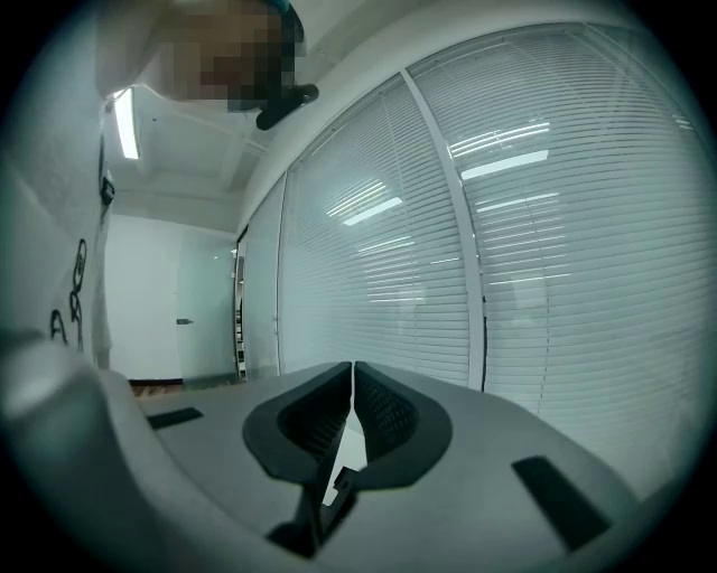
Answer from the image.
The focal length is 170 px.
Q1. Determine whether pixel (398,215) is located at a distance greater than 100 cm from the camera.
A) No B) Yes
A1. A

Q2. Estimate depth: pixel (202,299).
A) 204.6 cm B) 413.8 cm C) 837.0 cm D) 1692.8 cm
A2. A

Q3. So which is further, pixel (434,360) or pixel (501,374)?
A) pixel (501,374) B) pixel (434,360)
A3. B

